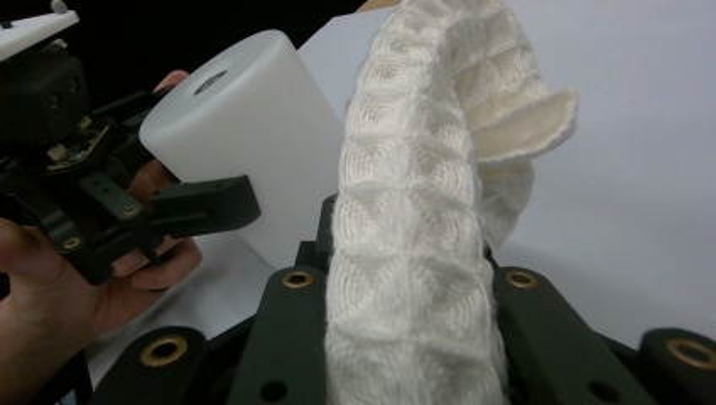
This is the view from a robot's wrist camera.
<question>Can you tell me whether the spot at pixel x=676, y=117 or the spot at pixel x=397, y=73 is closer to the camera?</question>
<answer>The spot at pixel x=397, y=73 sits closer.</answer>
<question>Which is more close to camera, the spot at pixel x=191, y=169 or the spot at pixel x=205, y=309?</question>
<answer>Looks like the spot at pixel x=191, y=169.</answer>
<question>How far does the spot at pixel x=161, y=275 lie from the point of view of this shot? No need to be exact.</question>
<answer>Roughly 22 cm from the viewpoint.</answer>
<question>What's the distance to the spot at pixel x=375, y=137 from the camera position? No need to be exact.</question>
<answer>I'd say 7 cm.</answer>
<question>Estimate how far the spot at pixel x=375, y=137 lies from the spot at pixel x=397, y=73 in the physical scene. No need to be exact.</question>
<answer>My estimate is 2 cm.</answer>
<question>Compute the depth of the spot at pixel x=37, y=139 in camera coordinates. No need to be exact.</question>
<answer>Somewhere near 16 cm.</answer>
